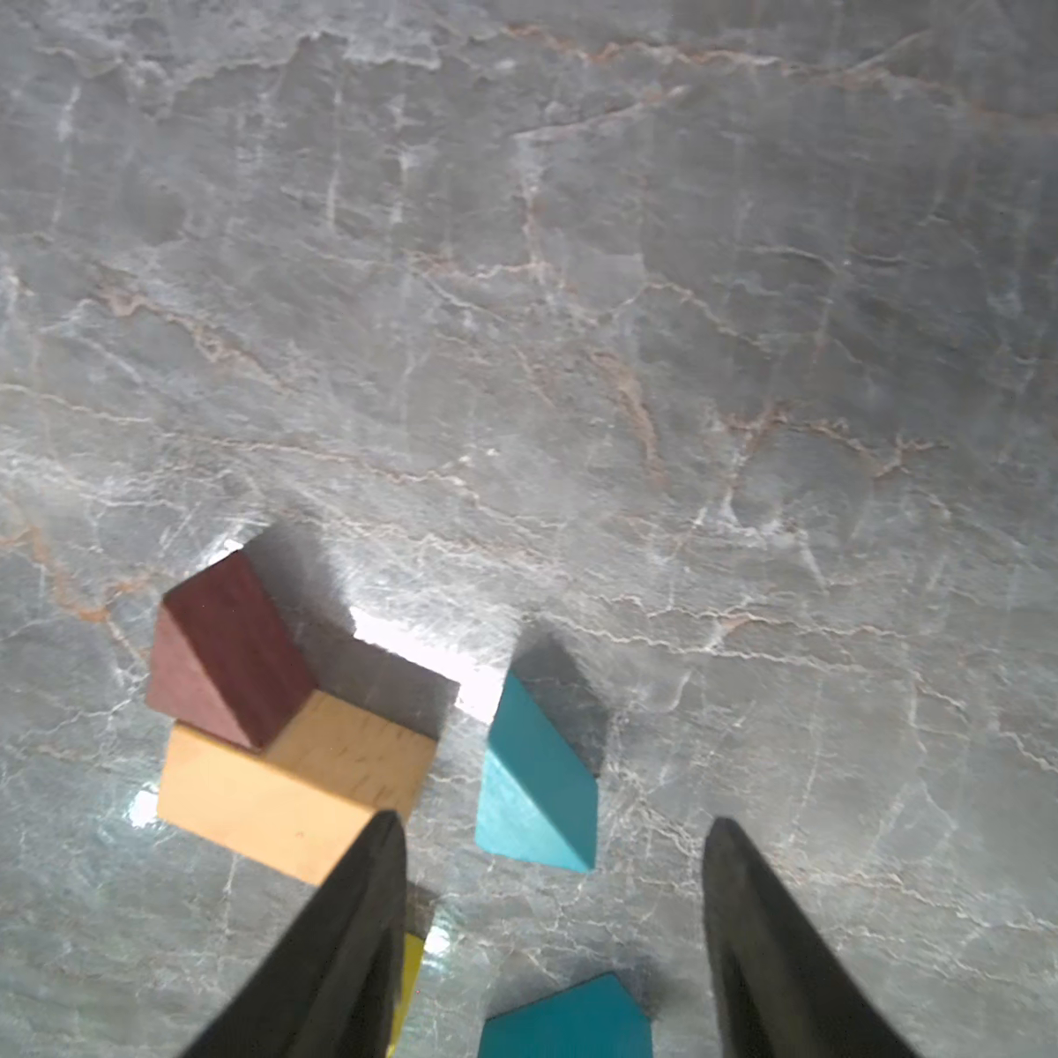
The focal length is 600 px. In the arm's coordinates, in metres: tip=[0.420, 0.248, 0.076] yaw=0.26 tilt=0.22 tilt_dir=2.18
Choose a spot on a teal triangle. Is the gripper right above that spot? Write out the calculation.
Teal triangle: at (537, 809)
Going straight down, the gripper lands at: (568, 651)
Gap right in the image ~ -0.005 m
Gap up in the image ~ -0.023 m
Image right, in the arm's axes = (cos(yaw), sin(yaw)) = (cos(0.26), sin(0.26)) = (0.966, 0.257)
Image up, in the arm's axes = (-sin(yaw), cos(yaw)) = (-0.257, 0.966)
Move = gap right * image right + gap up * image up = -0.005 * (0.966, 0.257) + (-0.023) * (-0.257, 0.966) = (0.001, -0.024) m
Target = tip + move = (0.420, 0.248) + (0.001, -0.024) = (0.421, 0.224) m
Distance to move = sqrt(0.001**2 + (-0.024)**2) = 0.024 m
Lined up (within 0.02 m)? 0.024 >= 0.02, so no
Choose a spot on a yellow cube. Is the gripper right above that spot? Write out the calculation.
Yellow cube: at (284, 806)
Going straight down, the gripper lands at: (568, 651)
Gap right in the image ~ -0.068 m
Gap up in the image ~ -0.030 m
Image right, in the arm's axes = (cos(yaw), sin(yaw)) = (cos(0.26), sin(0.26)) = (0.966, 0.257)
Image up, in the arm's axes = (-sin(yaw), cos(yaw)) = (-0.257, 0.966)
Move = gap right * image right + gap up * image up = -0.068 * (0.966, 0.257) + (-0.030) * (-0.257, 0.966) = (-0.058, -0.046) m
Target = tip + move = (0.420, 0.248) + (-0.058, -0.046) = (0.362, 0.202) m
Distance to move = sqrt((-0.058)**2 + (-0.046)**2) = 0.074 m
Lined up (within 0.02 m)? 0.074 >= 0.02, so no
